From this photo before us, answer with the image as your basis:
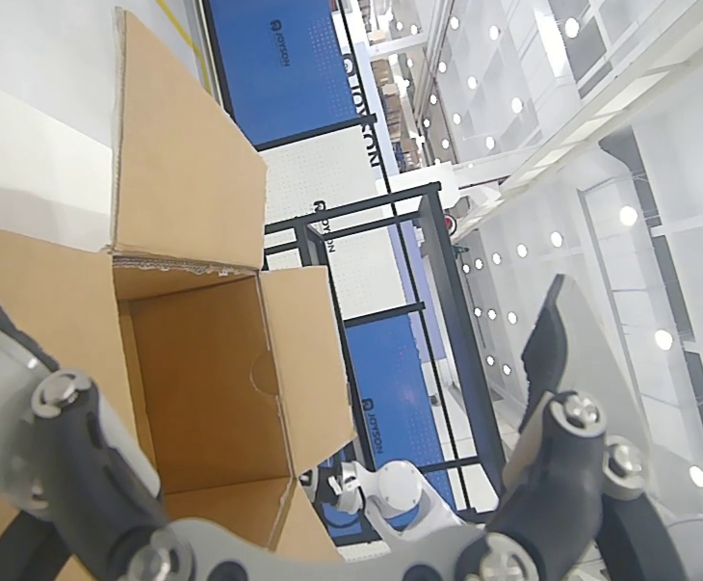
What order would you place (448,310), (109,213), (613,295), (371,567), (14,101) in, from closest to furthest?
(371,567)
(14,101)
(109,213)
(448,310)
(613,295)

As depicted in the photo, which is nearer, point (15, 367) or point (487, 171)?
point (15, 367)

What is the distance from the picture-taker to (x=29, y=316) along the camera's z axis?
0.400 ft

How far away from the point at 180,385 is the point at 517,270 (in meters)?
6.261

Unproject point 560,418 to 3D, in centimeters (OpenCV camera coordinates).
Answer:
(3.5, 2.1, 8.0)

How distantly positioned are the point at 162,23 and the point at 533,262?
5.076m

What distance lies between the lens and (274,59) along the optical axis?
3.194m

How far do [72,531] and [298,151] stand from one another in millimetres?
3324

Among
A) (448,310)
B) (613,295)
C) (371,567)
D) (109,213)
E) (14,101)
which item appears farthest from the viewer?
(613,295)

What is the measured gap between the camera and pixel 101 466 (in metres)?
0.073

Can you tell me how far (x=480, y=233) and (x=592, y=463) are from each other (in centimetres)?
670.4

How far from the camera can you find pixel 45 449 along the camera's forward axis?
0.073 m

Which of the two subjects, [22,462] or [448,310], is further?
[448,310]

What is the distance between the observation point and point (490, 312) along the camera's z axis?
6.284m

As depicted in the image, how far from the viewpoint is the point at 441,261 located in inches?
44.22

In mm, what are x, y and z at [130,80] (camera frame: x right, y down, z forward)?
(-105, -99, 205)

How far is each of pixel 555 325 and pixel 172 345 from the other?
400 mm

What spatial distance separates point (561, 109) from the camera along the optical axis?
4.887 m

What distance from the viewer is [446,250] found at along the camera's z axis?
1089 millimetres

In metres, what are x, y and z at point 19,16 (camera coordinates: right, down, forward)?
(-1.009, -0.830, 1.256)

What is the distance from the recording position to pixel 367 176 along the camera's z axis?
10.460 ft

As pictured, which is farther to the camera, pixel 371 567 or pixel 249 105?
pixel 249 105

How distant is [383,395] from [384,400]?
3.1cm
